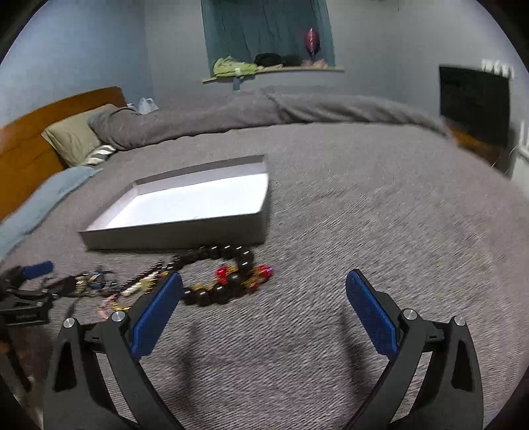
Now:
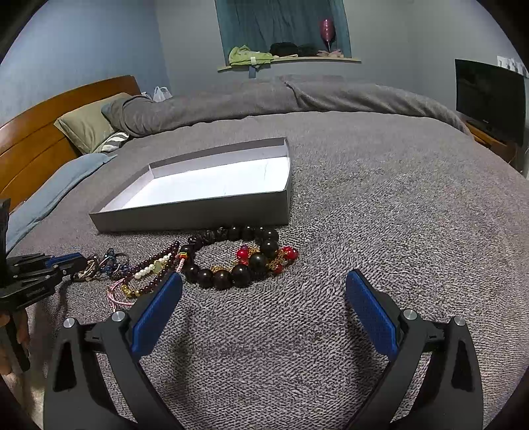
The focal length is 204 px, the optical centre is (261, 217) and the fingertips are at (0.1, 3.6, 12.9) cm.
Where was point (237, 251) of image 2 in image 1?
[216, 269]
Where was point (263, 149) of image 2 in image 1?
[242, 166]
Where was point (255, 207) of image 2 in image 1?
[233, 227]
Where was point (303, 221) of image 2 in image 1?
[279, 239]
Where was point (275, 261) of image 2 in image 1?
[251, 279]
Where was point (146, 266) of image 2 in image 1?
[133, 284]
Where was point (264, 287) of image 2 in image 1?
[240, 304]
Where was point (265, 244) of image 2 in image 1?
[242, 263]
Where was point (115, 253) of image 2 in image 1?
[103, 271]
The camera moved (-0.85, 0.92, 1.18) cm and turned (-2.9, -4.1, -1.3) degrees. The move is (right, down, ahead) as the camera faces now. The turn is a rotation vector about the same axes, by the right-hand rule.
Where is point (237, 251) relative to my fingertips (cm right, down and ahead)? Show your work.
Same point in image 1: (216, 269)
Lens distortion: small
With the camera's turn undone = (216, 269) rotated by (2.9, 4.1, 1.3) degrees = (230, 257)
Shift in x = 230 - 237 = -7 px, too small to triangulate
Depth: about 17.8 cm
Right of the camera = (x - centre x) * depth / focal length = (237 - 261) * 17.8 / 204 = -2.1 cm
Down from the camera = (y - centre y) * depth / focal length = (251 - 217) * 17.8 / 204 = 3.0 cm
From the fingertips = (right, down, depth) - fingertips = (-2.1, 3.0, 17.8) - (0.1, 3.6, 12.9) = (-2.2, -0.6, 4.9) cm
Would closing now pinch that exact spot? no
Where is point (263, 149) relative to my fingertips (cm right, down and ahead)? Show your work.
Same point in image 1: (242, 166)
Lens distortion: small
With the camera's turn undone = (242, 166) rotated by (2.9, 4.1, 1.3) degrees = (258, 155)
Shift in y = 155 - 149 = 6 px, too small to triangulate
Depth: about 33.8 cm
Right of the camera: about 0.2 cm
Down from the camera: about -11.7 cm
From the fingertips = (right, down, depth) - fingertips = (0.2, -11.7, 33.8) - (0.1, 3.6, 12.9) = (0.1, -15.3, 20.9) cm
Would closing now pinch that exact spot? no
